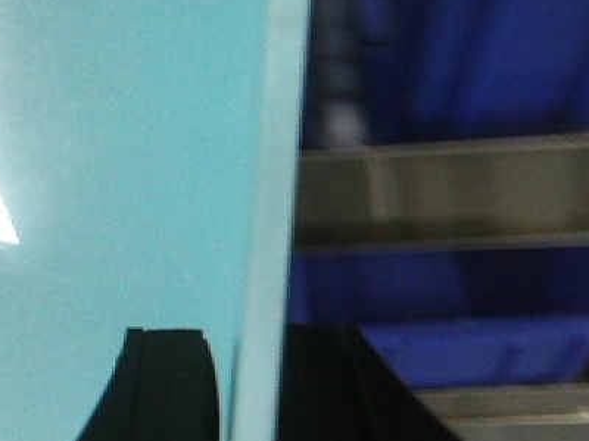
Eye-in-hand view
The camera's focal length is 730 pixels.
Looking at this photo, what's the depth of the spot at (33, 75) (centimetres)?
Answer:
It's about 17.4 cm away.
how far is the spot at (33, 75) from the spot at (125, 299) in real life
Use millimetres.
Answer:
About 63 mm apart.
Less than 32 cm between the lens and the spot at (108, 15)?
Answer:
yes
